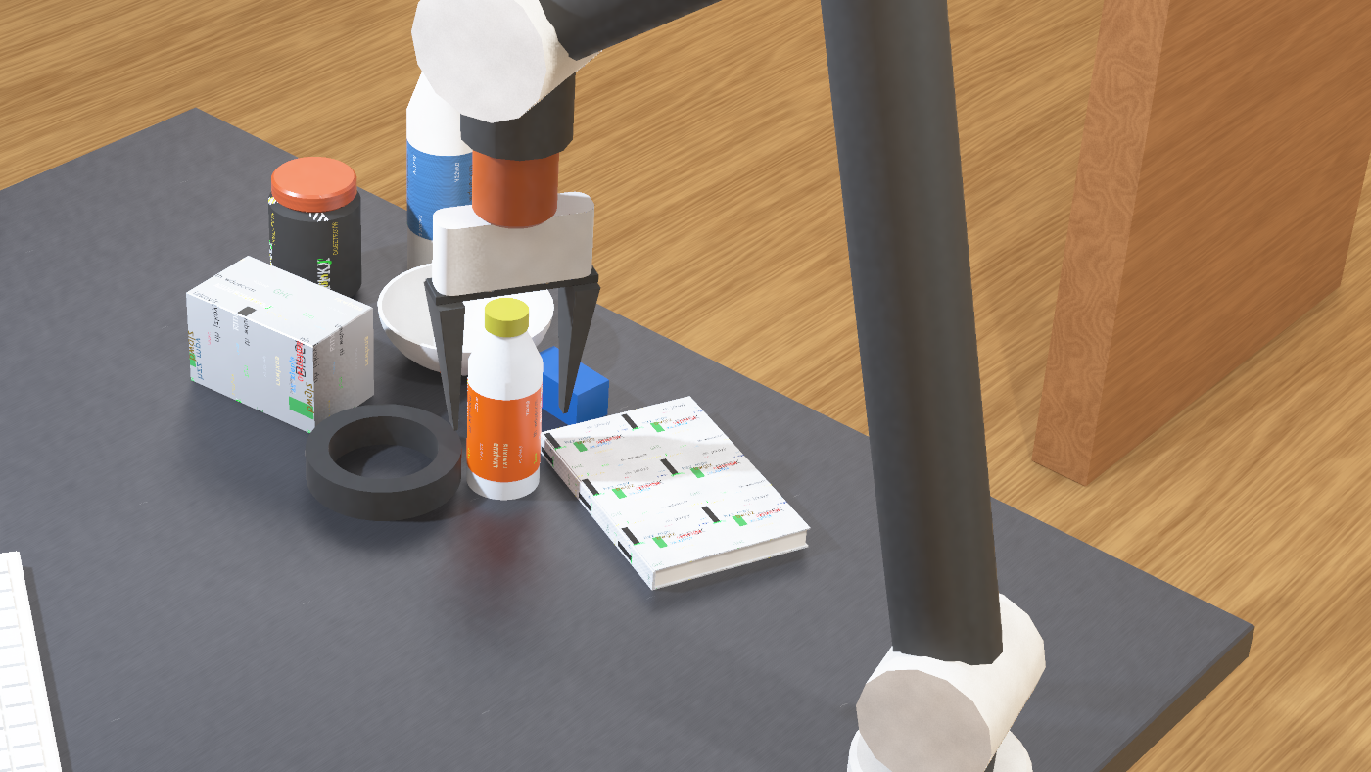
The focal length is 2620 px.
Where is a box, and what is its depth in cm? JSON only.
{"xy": [280, 343], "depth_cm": 183.5}
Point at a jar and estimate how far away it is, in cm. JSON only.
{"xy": [316, 222], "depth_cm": 195.4}
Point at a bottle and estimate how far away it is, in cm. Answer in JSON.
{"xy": [504, 405], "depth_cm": 176.4}
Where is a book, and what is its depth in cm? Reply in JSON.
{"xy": [673, 492], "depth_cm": 179.9}
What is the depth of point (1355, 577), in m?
2.977
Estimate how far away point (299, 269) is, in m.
1.978
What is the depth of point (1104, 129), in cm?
286.9
